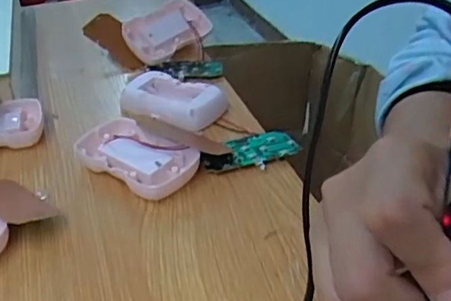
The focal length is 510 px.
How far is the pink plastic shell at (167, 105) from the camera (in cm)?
43.3
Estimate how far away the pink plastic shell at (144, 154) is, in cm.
37.2
